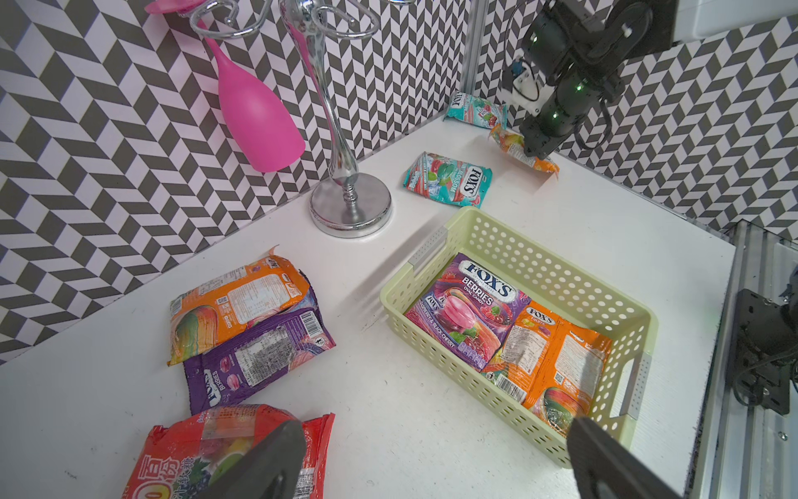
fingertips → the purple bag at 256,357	328 mm
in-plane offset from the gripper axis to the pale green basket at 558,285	198 mm to the right, then 117 mm down
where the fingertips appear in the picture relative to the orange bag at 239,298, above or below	below
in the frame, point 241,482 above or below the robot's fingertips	below
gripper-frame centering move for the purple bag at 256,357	204 mm to the left, then 163 mm down
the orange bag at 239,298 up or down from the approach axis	down
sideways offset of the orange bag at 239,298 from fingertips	235 mm to the left
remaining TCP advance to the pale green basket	287 mm
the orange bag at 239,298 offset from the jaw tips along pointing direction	242 mm
